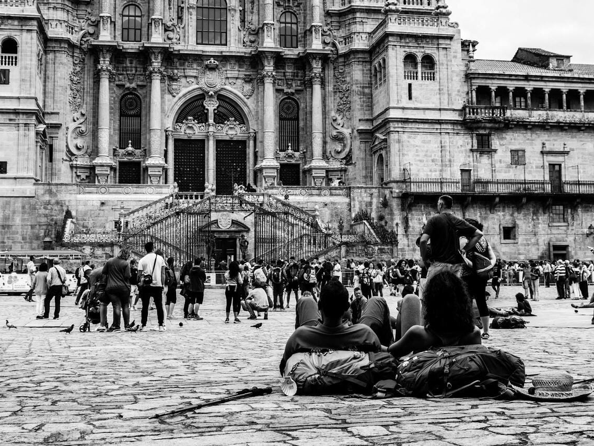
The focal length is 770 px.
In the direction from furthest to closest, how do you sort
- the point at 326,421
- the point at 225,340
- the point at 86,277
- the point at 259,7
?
the point at 259,7, the point at 86,277, the point at 225,340, the point at 326,421

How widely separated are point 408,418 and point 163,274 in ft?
37.5

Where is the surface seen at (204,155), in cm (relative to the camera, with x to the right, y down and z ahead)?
(-591, -431, 4914)

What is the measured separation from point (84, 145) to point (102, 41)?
20.8 feet

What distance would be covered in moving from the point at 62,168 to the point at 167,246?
13636 mm

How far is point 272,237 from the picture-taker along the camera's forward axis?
37.8m

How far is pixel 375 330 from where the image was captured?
8.26 metres

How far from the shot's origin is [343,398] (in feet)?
23.2

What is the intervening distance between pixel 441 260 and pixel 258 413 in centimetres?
513

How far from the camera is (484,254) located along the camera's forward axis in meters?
11.4

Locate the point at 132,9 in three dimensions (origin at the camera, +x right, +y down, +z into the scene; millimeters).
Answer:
(-10589, -13719, 49559)

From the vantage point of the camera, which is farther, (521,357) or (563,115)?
(563,115)

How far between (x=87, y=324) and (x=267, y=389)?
9506 mm

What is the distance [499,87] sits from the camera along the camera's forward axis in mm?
49071

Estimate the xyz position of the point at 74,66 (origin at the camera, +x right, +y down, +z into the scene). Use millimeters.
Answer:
(-13696, -9647, 47454)

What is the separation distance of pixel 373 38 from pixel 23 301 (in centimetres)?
2964

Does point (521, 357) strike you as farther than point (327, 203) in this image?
No

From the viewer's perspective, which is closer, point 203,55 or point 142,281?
point 142,281

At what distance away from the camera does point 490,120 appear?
46.4m

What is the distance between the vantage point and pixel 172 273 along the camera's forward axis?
19.2m

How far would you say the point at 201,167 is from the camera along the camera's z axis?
49046 mm

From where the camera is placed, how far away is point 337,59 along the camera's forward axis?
50307 millimetres

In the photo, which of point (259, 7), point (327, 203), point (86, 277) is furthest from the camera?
point (259, 7)
